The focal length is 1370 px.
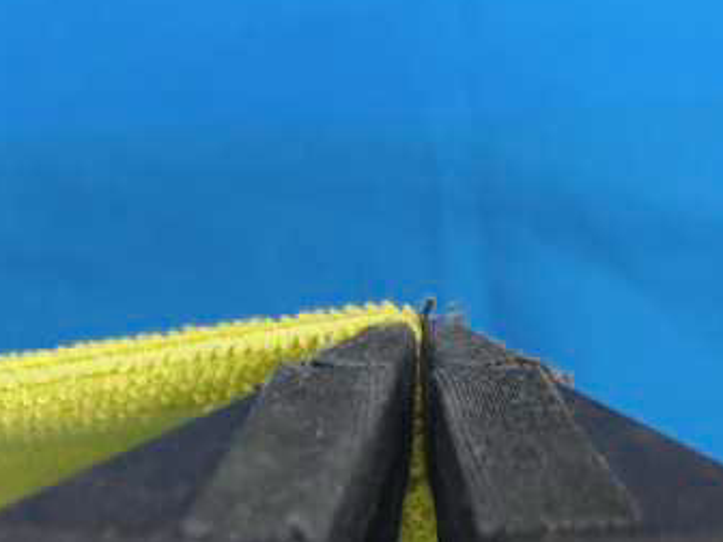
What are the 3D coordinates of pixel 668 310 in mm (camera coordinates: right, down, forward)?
(63, 8, 279)

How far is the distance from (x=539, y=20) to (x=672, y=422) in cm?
9.5

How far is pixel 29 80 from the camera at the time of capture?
12.02 inches

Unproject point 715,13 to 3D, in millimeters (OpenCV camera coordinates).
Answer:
(79, -57, 303)

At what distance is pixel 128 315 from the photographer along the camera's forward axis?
283 millimetres

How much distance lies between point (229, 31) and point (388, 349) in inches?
6.88

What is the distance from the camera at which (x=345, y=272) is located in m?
0.285

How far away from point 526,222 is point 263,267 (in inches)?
2.19

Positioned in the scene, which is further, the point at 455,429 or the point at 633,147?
the point at 633,147

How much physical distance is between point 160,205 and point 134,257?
13mm

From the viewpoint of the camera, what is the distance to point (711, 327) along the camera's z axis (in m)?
0.277

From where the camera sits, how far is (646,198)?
28.8cm

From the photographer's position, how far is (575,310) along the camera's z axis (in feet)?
0.918

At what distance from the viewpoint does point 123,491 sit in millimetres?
100

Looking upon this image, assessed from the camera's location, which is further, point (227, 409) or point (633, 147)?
point (633, 147)

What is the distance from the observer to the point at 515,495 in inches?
3.94

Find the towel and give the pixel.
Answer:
[7, 444]
